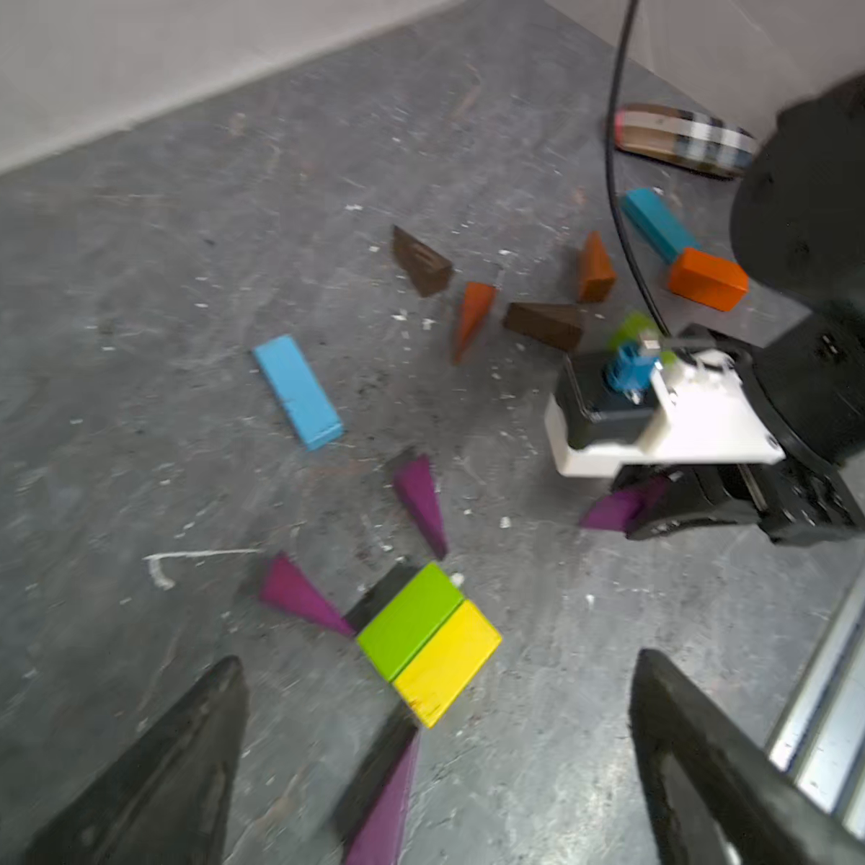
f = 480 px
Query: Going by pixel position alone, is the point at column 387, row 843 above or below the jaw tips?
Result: The point at column 387, row 843 appears below the jaw tips in the image.
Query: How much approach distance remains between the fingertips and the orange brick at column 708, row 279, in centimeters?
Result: I'd say 37.7 cm.
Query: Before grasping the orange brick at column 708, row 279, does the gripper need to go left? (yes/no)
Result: no
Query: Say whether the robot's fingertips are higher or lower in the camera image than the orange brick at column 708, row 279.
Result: The robot's fingertips are lower in the camera image.
